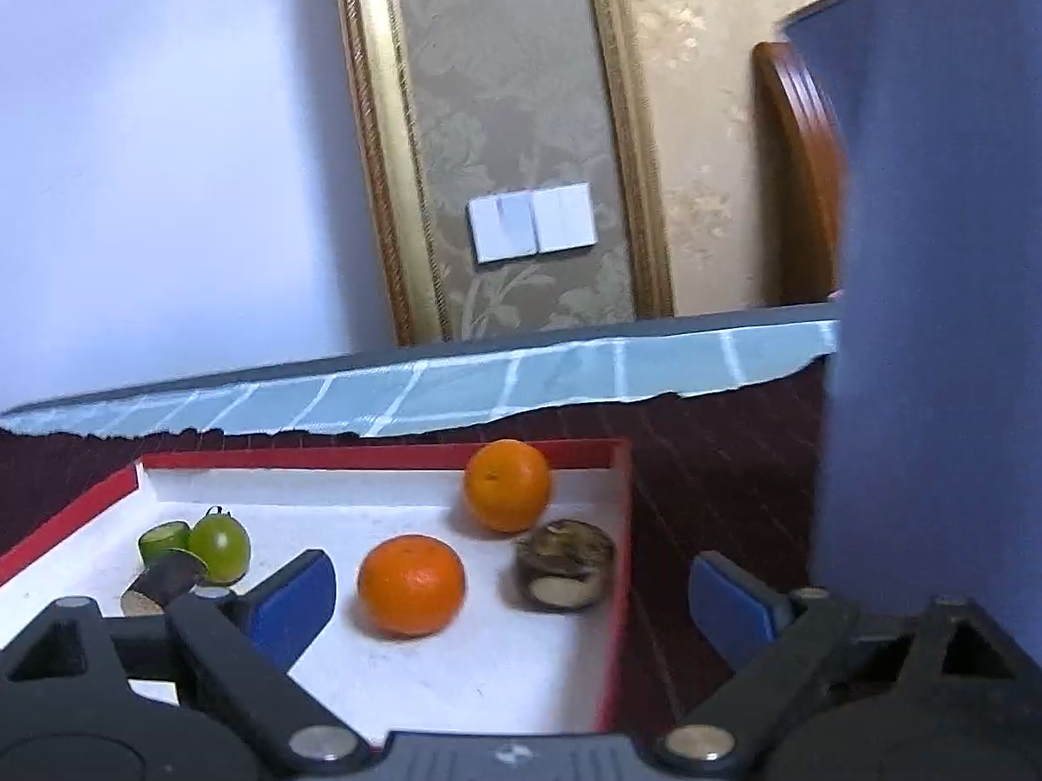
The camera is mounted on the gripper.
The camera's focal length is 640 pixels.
To reach the green fruit near (220, 542), the dark maroon striped cloth near (722, 467) would have to move horizontally in the image, toward the left.
The way the green fruit near (220, 542) must go, vertically in the frame, to land at the tall blue jug is up.
Moving the dark maroon striped cloth near (722, 467) over to the orange near (411, 580) requires a horizontal shift in the frame to the left.
In this shot, the vertical image direction of the orange near (411, 580) with respect to the tall blue jug is down.
Camera depth of the orange near (411, 580) relative to the tall blue jug: farther.
From the camera's view, relative to the tall blue jug, the green fruit near (220, 542) is on the left.
toward the dark maroon striped cloth near (722, 467), the camera-relative depth direction for the tall blue jug: farther
the green fruit near (220, 542) is the destination; in depth from the camera, the tall blue jug goes farther
